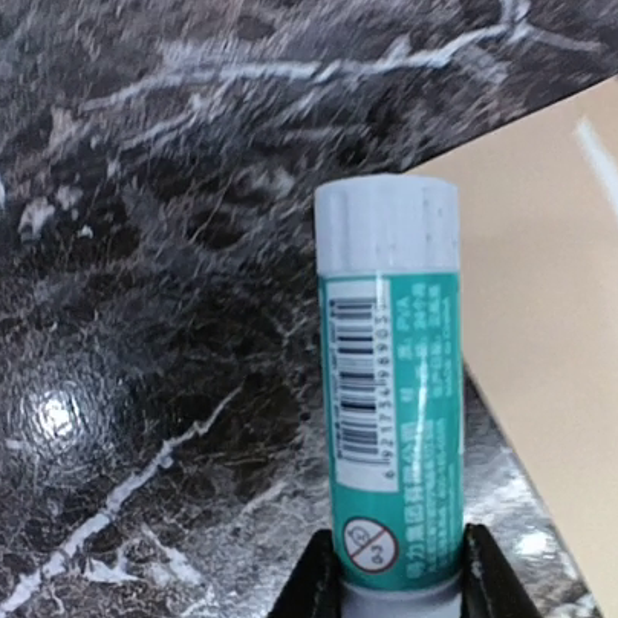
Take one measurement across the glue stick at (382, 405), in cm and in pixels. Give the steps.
Physical size ≈ 2.1 cm
Endpoints: (326, 407), (460, 404)
Size in the image = √((460 - 326)² + (407 - 404)²) = 134 px
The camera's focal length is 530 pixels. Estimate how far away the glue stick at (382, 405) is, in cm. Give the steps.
Distance = focal length · physical size / size in the image = 530 · 2.1 / 134 = 8.3 cm
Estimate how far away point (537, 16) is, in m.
0.22
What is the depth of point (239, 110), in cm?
18.3
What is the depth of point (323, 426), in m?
0.17
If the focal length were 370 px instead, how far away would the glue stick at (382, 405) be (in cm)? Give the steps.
Distance = focal length · physical size / size in the image = 370 · 2.1 / 134 = 5.8 cm
